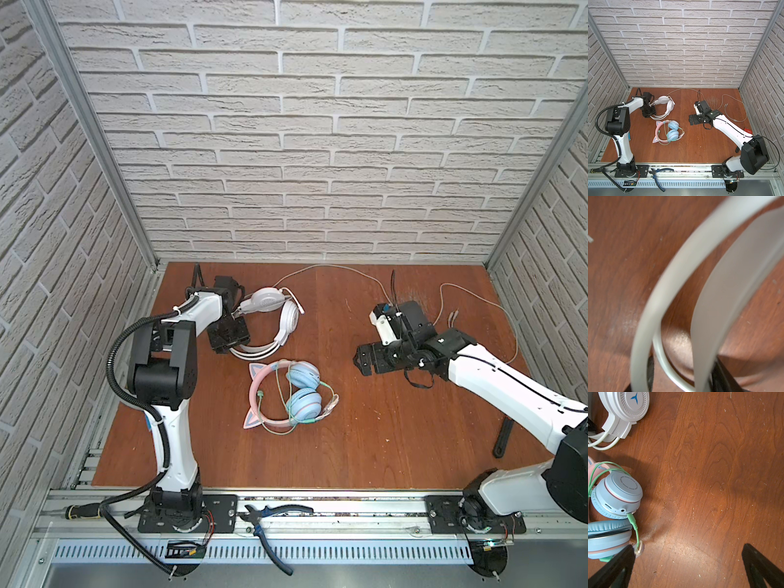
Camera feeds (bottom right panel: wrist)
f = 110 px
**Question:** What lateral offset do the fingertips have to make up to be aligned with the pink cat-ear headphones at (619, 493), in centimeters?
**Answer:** Left 11.2 cm.

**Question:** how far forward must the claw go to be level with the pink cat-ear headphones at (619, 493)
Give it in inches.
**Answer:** Around 3.9 in.

